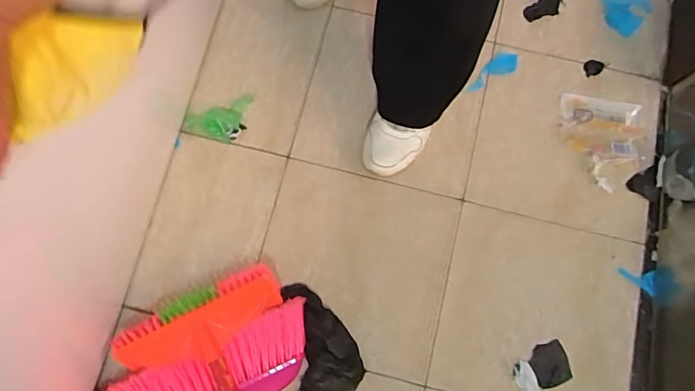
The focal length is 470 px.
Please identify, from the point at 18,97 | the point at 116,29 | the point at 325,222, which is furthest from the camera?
the point at 325,222

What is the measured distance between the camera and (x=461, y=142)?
0.796 metres

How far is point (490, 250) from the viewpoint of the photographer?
2.452ft

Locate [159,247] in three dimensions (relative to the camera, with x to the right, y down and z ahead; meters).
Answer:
(-0.303, 0.084, 0.749)

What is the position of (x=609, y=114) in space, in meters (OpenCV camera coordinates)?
(0.453, -0.140, 0.817)

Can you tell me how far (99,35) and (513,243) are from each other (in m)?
0.630

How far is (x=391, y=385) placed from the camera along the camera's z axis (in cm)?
70.0

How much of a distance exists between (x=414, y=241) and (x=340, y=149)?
0.656ft

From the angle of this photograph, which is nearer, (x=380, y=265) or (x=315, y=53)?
(x=380, y=265)

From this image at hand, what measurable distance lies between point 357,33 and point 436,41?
0.940 ft

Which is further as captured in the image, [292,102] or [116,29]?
[292,102]

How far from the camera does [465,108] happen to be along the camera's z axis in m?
0.811

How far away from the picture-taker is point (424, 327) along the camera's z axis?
28.27 inches

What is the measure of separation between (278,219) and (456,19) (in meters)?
0.403

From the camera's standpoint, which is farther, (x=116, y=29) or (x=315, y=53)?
(x=315, y=53)

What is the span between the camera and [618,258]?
744 millimetres

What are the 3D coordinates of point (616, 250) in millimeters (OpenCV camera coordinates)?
(428, 88, 748)

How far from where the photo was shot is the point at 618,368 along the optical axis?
2.309 ft

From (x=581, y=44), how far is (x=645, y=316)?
474mm

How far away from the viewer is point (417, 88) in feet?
2.124

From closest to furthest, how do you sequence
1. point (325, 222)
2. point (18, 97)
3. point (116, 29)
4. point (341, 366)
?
1. point (18, 97)
2. point (116, 29)
3. point (341, 366)
4. point (325, 222)

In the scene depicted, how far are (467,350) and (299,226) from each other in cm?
32.5

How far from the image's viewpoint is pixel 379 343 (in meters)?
0.712
